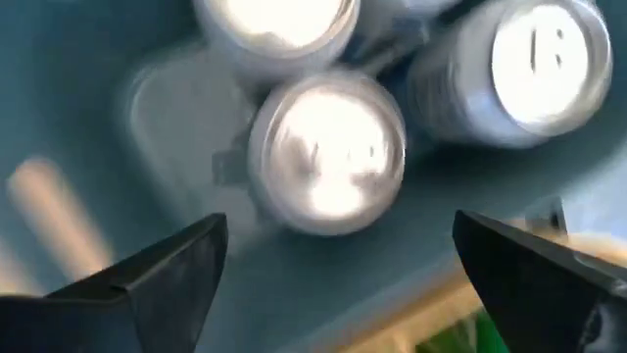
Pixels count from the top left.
In the comparison between the surface at (264, 47) and the surface at (72, 260), the closer to the camera is the surface at (264, 47).
The surface at (590, 106) sits 13.4 centimeters from the camera.
Comparing the surface at (62, 259) and the surface at (154, 300), the more distant object is the surface at (62, 259).
